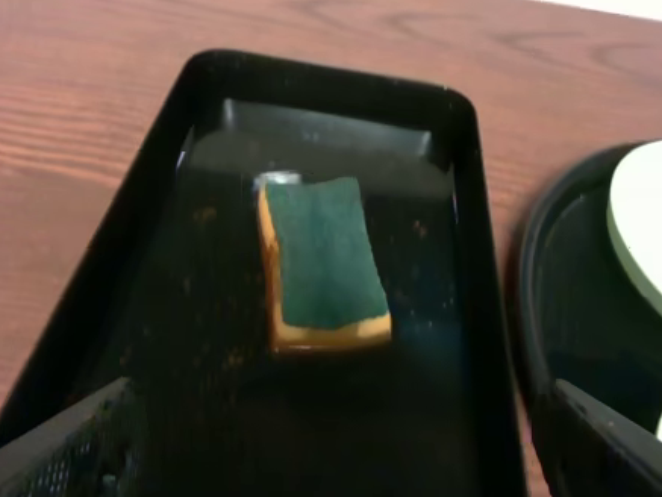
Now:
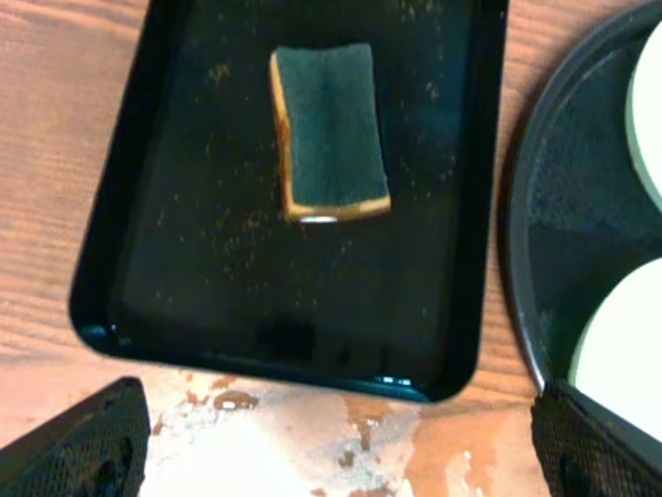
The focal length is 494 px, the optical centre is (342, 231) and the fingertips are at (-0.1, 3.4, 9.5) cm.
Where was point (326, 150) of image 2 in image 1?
[318, 272]
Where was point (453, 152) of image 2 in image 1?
[451, 280]
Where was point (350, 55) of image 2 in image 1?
[338, 186]
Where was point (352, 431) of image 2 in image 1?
out of view
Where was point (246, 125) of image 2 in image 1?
[231, 261]
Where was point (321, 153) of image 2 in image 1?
[313, 274]
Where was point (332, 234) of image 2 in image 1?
[327, 366]
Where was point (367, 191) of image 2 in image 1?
[365, 309]
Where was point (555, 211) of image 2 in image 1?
[569, 341]
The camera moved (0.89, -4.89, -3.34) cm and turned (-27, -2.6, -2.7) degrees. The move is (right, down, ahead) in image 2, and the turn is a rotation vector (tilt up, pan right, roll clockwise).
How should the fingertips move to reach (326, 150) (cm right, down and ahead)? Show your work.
Match in image 1: (318, 272)
Lens distortion: small
With the camera's turn undone = (318, 272) rotated by (27, 2.6, 2.7) degrees = (344, 28)
Shift in y = 28 - 150 = -122 px
Pixels from centre = 28 - 231 = -203 px
Depth = (focal length * move down - pixels from centre * move ahead) / shift = (494 * (-4.89) - (-203) * (-3.34)) / (-122) = (-2415.66 - 678.02) / (-122) = -3093.68 / (-122) = 25.4 cm
Right of the camera = (x - centre x) * depth / focal length = (326 - 342) * 25.4 / 494 = -0.8 cm
Down from the camera = (y - centre y) * depth / focal length = (150 - 231) * 25.4 / 494 = -4.2 cm
From the fingertips = (right, down, depth) - fingertips = (-0.8, -4.2, 25.4) - (-0.1, 3.4, 9.5) = (-0.7, -7.6, 15.9) cm
Between the fingers? no
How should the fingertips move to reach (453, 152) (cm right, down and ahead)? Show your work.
Match in image 1: (451, 280)
Lens distortion: small
With the camera's turn undone = (451, 280) rotated by (27, 2.6, 2.7) degrees = (486, 44)
Shift in y = 44 - 152 = -108 px
Pixels from centre = 44 - 231 = -187 px
Depth = (focal length * move down - pixels from centre * move ahead) / shift = (494 * (-4.89) - (-187) * (-3.34)) / (-108) = (-2415.66 - 624.58) / (-108) = -3040.24 / (-108) = 28.2 cm
Right of the camera = (x - centre x) * depth / focal length = (453 - 342) * 28.2 / 494 = 6.3 cm
Down from the camera = (y - centre y) * depth / focal length = (152 - 231) * 28.2 / 494 = -4.5 cm
From the fingertips = (right, down, depth) - fingertips = (6.3, -4.5, 28.2) - (-0.1, 3.4, 9.5) = (6.4, -7.9, 18.7) cm
Between the fingers? no
